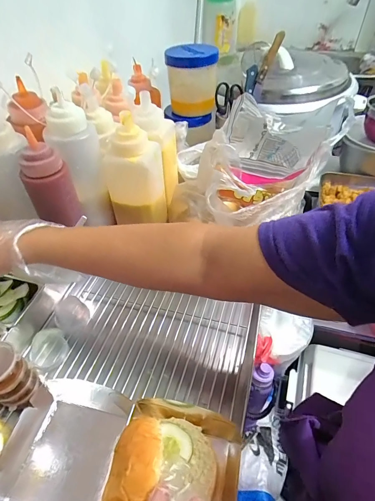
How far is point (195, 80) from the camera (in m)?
0.65
